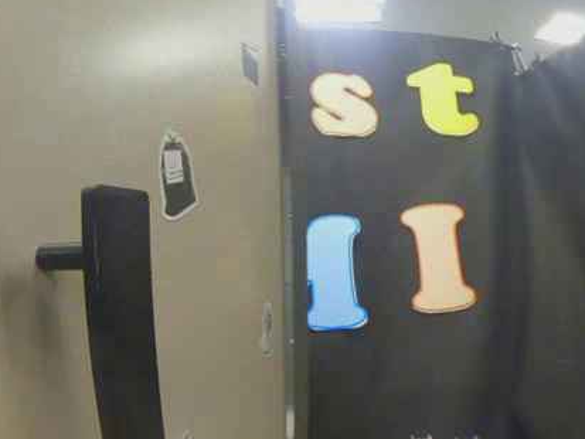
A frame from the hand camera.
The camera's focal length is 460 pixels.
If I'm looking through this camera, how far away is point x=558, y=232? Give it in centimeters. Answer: 104.3
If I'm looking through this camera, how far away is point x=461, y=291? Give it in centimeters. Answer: 110.6
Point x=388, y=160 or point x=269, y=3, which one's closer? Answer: point x=269, y=3
